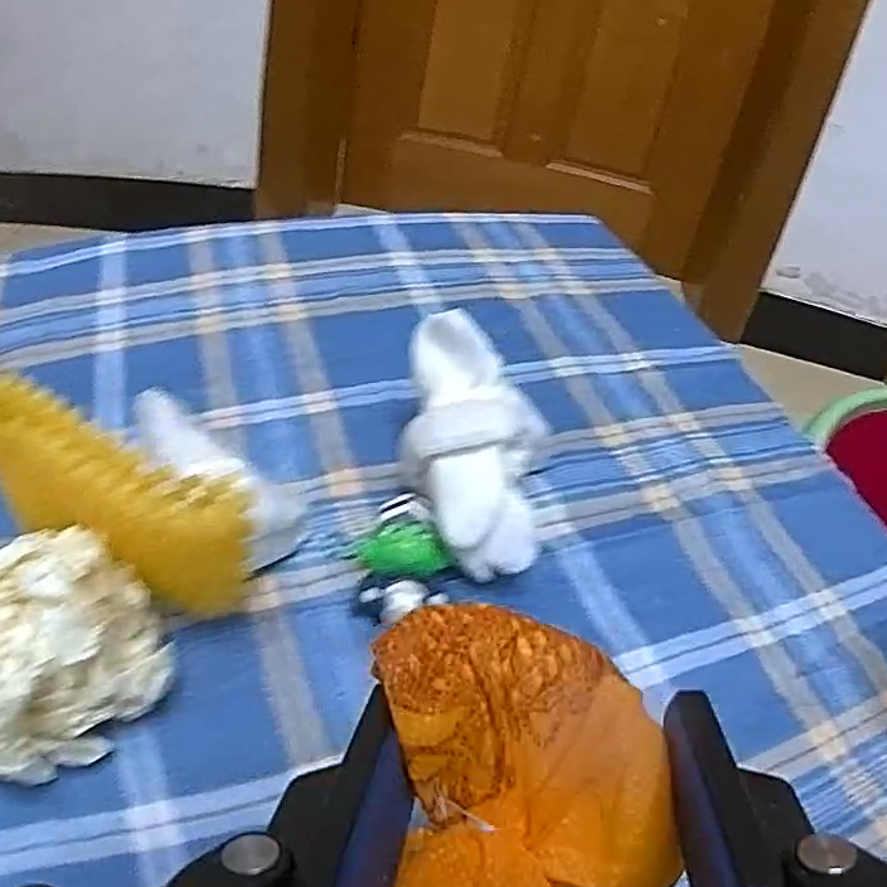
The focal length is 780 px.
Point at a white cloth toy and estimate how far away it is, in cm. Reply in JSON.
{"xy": [471, 441], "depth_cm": 24.3}
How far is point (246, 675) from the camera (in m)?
0.208
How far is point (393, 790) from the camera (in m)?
0.095
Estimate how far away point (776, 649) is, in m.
0.259
